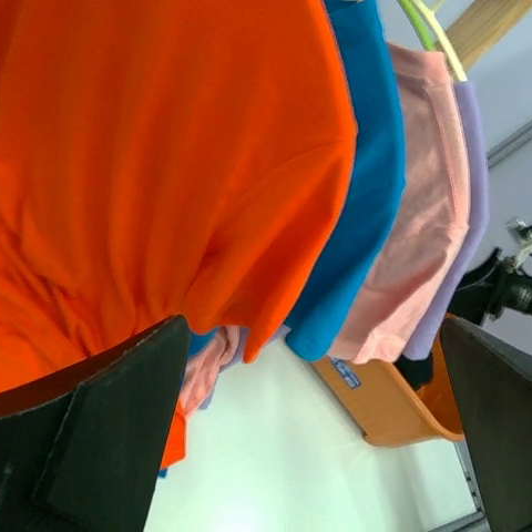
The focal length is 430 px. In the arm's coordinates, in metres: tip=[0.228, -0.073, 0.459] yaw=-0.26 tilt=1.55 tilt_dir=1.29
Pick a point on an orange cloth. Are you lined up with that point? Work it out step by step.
Orange cloth: pixel (120, 115)
Spot straight below the gripper: (24, 510)
Error right in the image ≈ -0.084 m, ignoring height (the point only appears right of the landing spot because of the viewpoint)
Error up in the image ≈ 0.220 m
Image right, in the arm's axes = (cos(yaw), sin(yaw)) = (cos(-0.26), sin(-0.26)) = (0.966, -0.257)
Image up, in the arm's axes = (-sin(yaw), cos(yaw)) = (0.257, 0.966)
Move = error right × image right + error up × image up = -0.084 × (0.966, -0.257) + 0.220 × (0.257, 0.966) = (-0.025, 0.234) m
Goal = tip + move = (0.228, -0.073) + (-0.025, 0.234) = (0.203, 0.161) m
Distance to move = √((-0.025)² + 0.234²) = 0.235 m
Lined up (within 0.02 m)? 0.235 ≥ 0.02, so no
